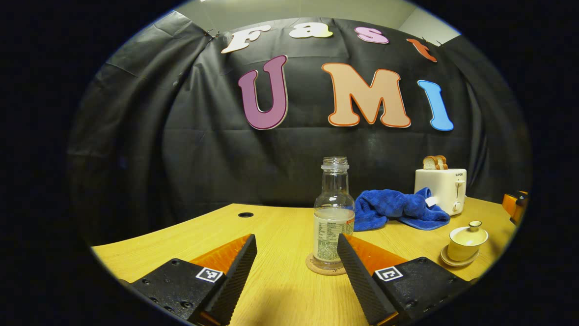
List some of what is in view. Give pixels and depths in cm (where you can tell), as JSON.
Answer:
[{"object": "water bottle", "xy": [333, 217]}, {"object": "round coaster", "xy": [321, 266], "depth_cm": 18.3}, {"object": "table", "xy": [277, 308]}]

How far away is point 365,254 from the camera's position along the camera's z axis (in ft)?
0.305

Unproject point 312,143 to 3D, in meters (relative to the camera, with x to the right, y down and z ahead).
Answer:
(0.077, -0.075, 0.532)

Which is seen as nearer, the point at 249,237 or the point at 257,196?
the point at 249,237

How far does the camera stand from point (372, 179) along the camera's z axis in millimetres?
495

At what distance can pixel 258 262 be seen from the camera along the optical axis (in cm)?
21.1

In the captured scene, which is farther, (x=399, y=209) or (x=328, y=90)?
(x=328, y=90)

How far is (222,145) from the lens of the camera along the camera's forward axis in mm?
613

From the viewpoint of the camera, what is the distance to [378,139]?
48.6 cm

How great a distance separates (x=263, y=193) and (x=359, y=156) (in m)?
0.380

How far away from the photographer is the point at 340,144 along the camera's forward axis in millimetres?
513

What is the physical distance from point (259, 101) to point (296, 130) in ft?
0.670

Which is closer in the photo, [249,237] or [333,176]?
[249,237]

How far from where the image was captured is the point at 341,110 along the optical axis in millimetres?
502

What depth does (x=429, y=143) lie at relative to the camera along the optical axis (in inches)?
17.18

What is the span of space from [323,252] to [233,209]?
452mm

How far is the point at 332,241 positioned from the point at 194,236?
31.9cm

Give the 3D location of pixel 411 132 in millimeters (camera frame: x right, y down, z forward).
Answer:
(460, -139, 456)
